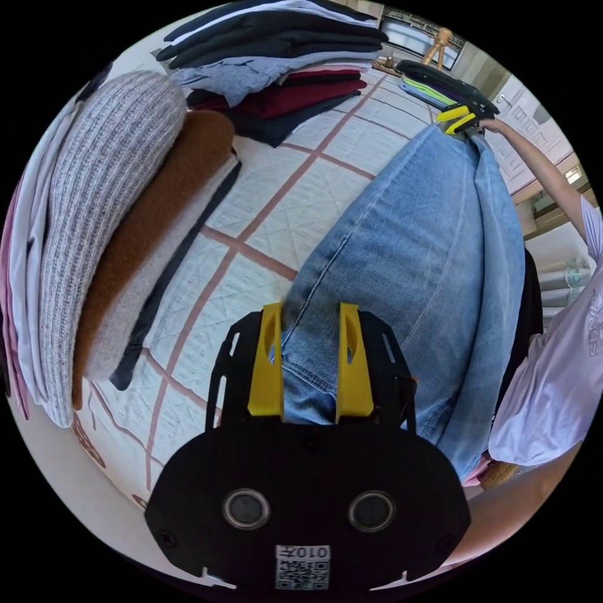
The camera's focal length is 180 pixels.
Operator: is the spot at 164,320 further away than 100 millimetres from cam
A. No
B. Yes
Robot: B. Yes
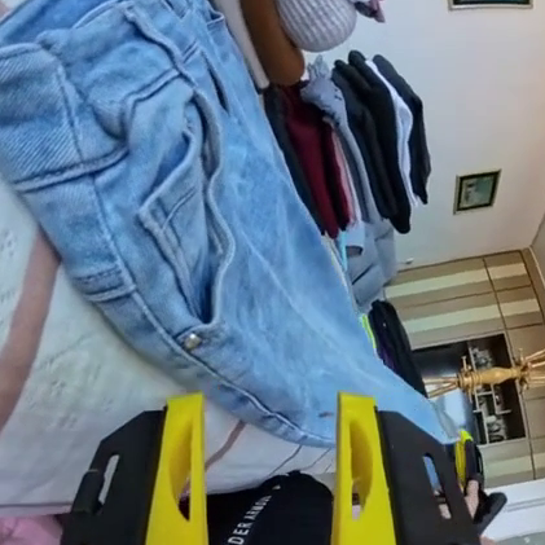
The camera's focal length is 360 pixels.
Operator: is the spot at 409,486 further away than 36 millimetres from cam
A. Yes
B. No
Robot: A. Yes
